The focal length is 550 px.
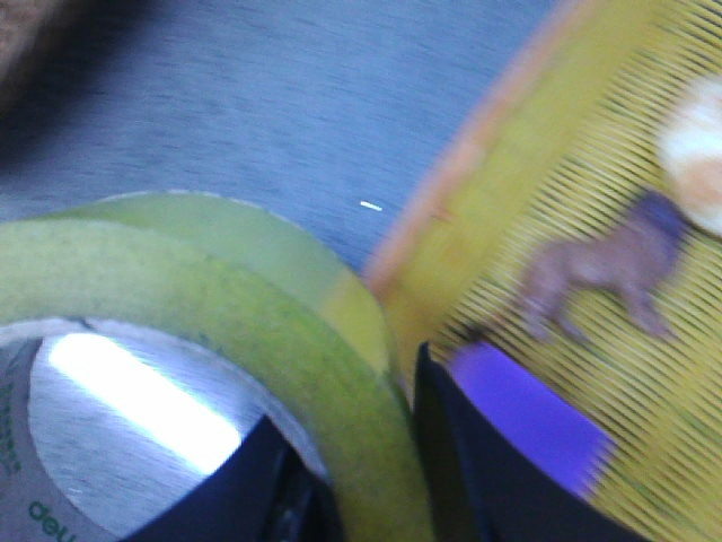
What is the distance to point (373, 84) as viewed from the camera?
35.1cm

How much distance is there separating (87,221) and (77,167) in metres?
0.284

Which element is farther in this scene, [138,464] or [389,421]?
[138,464]

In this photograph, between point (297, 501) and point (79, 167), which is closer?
point (297, 501)

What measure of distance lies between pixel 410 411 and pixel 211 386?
0.068 m

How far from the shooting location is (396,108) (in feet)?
1.139

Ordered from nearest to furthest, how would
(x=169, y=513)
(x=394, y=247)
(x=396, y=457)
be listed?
(x=169, y=513)
(x=396, y=457)
(x=394, y=247)

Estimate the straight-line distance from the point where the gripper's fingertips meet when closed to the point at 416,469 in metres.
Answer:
0.028

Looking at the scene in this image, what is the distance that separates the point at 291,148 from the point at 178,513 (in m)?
0.289

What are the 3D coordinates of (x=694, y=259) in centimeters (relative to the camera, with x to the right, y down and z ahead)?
(19.3, 0.1, 32.1)

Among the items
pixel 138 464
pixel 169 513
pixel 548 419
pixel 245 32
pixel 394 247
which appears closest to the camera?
pixel 169 513

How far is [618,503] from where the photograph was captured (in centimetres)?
28.8

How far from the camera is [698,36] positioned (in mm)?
336

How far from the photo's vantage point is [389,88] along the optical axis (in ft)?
1.150

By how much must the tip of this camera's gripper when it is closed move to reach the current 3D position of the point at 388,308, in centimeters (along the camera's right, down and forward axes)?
(1.2, -0.7, 15.1)

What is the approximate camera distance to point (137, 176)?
0.331 metres

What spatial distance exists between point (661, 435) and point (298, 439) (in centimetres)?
28.0

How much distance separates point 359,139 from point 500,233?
102 mm

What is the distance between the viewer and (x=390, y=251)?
25.7cm

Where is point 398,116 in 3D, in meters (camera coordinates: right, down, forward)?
(0.026, -0.088, 0.346)

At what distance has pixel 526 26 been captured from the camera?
36.4 cm

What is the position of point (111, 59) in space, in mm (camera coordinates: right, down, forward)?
(-153, -123, 348)

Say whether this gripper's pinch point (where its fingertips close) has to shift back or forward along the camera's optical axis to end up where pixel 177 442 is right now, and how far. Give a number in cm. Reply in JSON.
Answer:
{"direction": "forward", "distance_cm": 3.4}

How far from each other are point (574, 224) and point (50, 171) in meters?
0.304

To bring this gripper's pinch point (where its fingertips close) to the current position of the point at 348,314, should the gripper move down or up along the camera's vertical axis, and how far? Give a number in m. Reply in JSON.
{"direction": "up", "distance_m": 0.022}

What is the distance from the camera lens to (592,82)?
0.330 meters
